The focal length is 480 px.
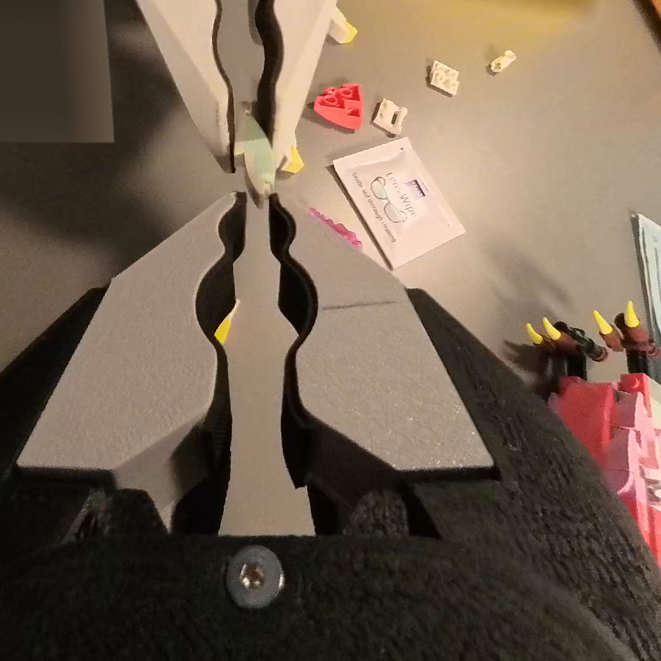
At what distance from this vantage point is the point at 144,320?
0.085 meters

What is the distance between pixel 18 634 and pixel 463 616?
0.043m

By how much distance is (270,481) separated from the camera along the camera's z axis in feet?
0.548

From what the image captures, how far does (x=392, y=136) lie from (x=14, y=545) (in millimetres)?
227

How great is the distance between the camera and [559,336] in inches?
8.89

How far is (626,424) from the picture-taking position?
20.0 cm

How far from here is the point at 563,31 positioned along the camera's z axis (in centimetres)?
34.5

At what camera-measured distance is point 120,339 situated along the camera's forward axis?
8.2cm

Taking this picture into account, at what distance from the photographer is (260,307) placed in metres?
0.179

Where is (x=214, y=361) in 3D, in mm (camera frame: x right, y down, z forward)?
(-20, 5, 80)

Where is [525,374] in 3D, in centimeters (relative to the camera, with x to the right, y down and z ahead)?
(8.2, 1.5, 23.2)

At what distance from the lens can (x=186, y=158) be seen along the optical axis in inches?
7.04

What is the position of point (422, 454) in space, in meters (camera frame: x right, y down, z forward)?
(0.012, 0.016, 0.073)

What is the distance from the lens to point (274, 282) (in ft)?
0.606
